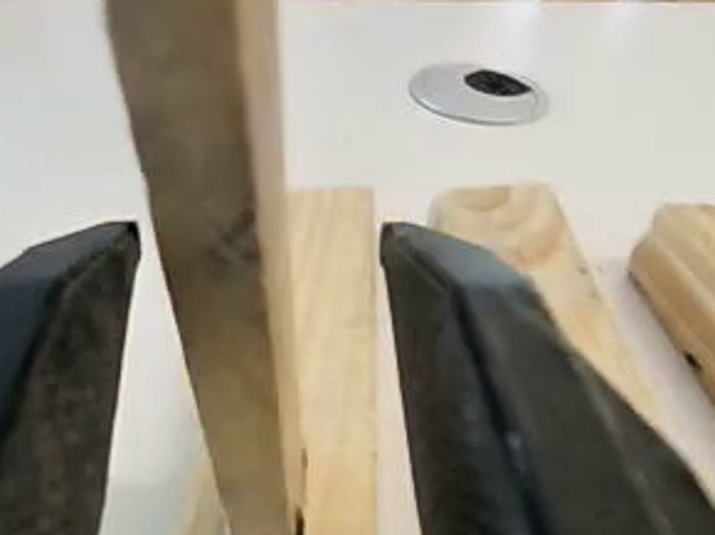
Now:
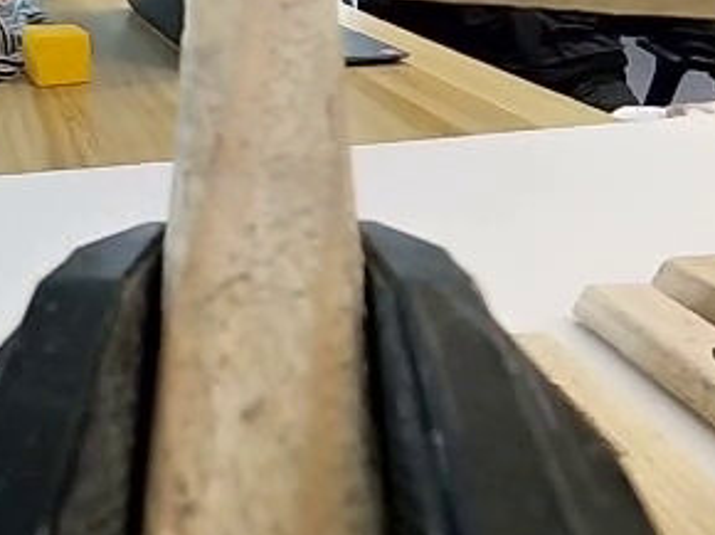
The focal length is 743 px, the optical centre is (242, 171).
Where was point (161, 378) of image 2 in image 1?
on the gripper
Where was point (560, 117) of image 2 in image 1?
out of view
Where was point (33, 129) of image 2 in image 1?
out of view
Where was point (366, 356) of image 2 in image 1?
on the gripper
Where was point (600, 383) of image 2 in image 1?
out of view
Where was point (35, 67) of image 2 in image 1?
out of view
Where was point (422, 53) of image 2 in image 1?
out of view
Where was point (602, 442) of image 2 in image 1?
on the gripper
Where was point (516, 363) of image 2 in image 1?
on the gripper
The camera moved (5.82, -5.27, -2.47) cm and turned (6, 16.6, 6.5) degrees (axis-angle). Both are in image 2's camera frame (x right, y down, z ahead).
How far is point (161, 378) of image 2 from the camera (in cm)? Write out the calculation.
In image 1: it moves with the camera, so can't triangulate
Depth by eye ~ 7.1 cm
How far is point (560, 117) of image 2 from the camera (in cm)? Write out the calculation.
In image 1: out of view, so can't triangulate
Depth by eye ~ 65.4 cm
